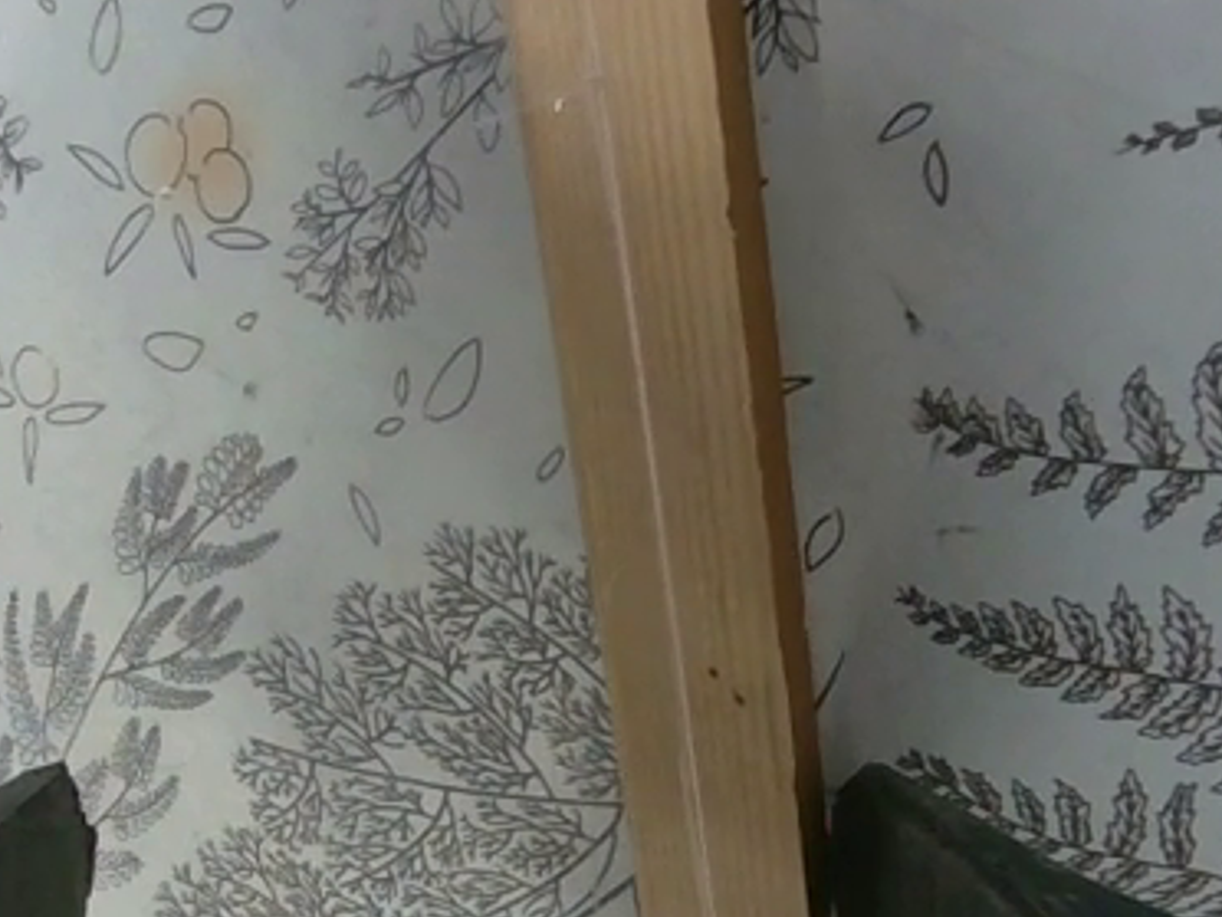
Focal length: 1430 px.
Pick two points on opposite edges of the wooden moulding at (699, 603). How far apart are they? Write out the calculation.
True size: about 2.0 cm
Edges: (600, 615), (799, 593)
Size in pixels = sqrt((799 - 600)^2 + (615 - 593)^2) = 200 px
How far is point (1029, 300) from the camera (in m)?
0.126
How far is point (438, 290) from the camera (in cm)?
15.3
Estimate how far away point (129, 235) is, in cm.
17.0
